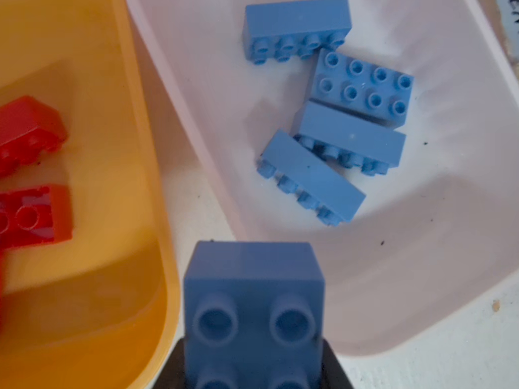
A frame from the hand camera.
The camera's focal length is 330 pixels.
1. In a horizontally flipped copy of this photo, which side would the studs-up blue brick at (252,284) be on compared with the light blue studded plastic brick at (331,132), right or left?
right
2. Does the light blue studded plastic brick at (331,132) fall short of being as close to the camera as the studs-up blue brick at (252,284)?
yes
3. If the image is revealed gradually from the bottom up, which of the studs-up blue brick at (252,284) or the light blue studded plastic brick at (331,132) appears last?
the light blue studded plastic brick
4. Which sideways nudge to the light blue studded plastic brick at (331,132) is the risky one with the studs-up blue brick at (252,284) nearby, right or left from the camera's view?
left
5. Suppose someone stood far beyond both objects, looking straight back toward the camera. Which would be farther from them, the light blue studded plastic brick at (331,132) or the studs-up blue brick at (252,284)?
the studs-up blue brick
